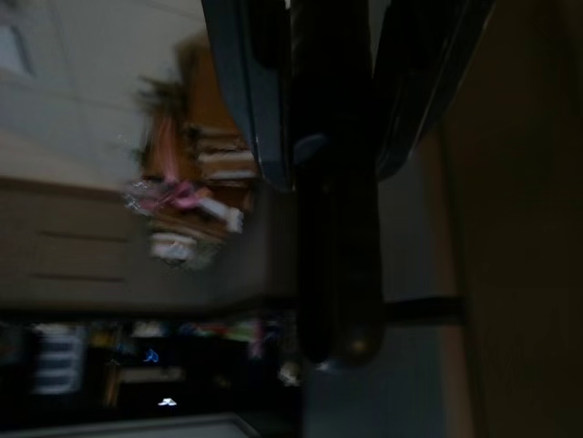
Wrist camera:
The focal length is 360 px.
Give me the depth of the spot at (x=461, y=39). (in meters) 0.061 meters
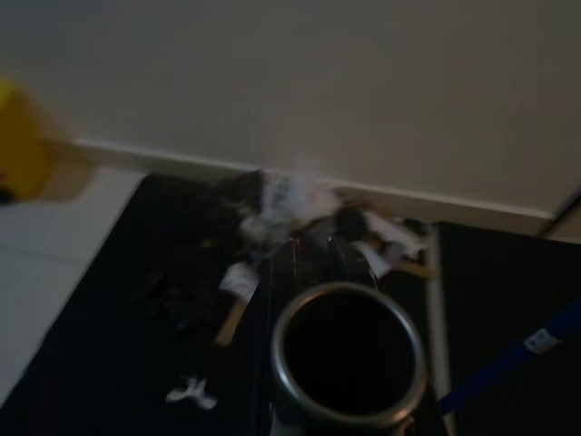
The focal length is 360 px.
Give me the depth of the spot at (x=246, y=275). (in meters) 0.836 meters
